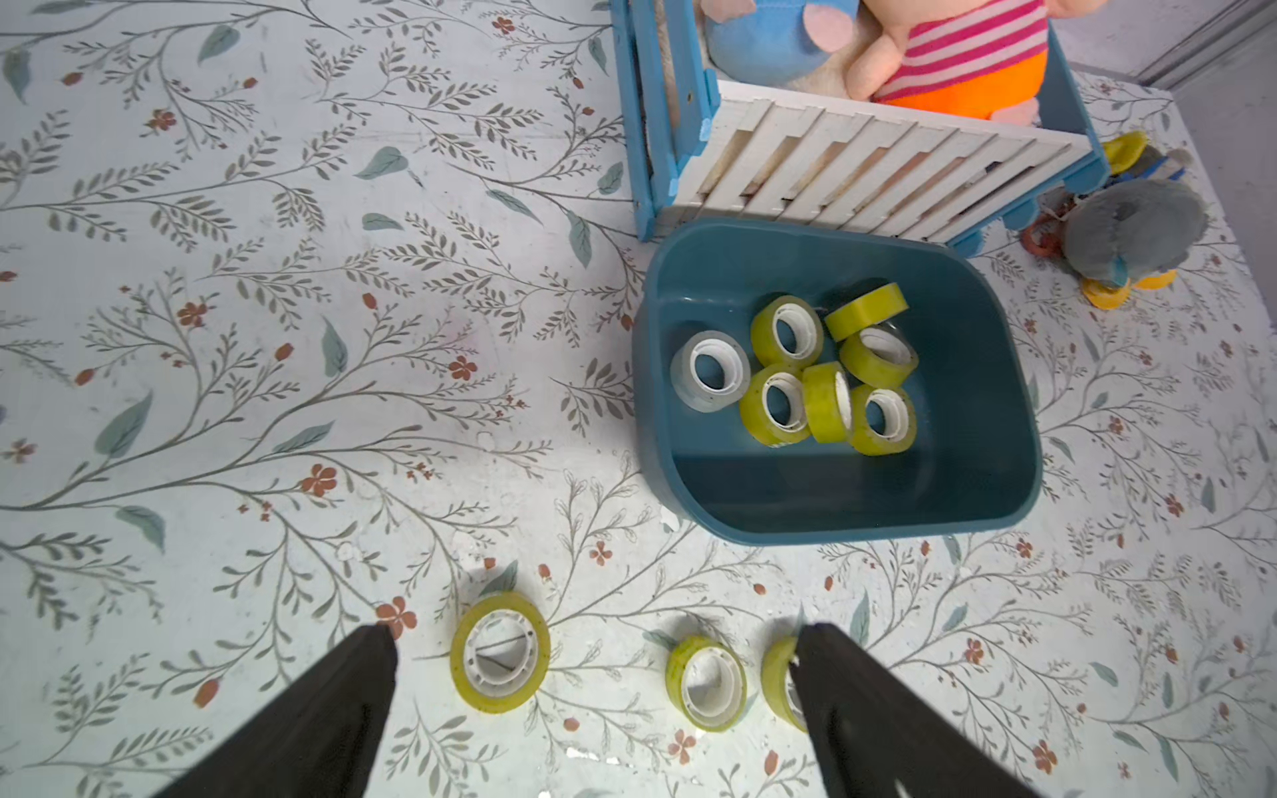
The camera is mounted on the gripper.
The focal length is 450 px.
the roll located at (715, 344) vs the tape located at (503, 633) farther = roll
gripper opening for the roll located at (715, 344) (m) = 0.050
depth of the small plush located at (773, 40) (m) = 0.261
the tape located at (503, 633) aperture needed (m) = 0.047
